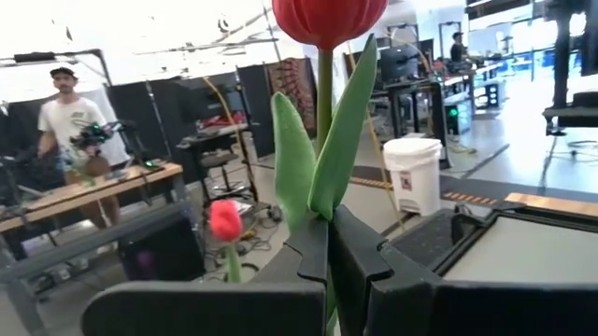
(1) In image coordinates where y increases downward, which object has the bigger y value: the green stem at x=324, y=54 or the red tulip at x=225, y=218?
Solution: the red tulip
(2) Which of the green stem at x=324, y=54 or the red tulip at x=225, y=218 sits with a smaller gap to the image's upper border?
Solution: the green stem
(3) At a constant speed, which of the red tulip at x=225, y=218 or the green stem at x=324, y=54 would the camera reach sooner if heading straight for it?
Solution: the green stem
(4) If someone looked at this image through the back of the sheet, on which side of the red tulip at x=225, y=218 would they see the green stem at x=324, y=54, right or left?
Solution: left
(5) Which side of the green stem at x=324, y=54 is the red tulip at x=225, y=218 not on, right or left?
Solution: right
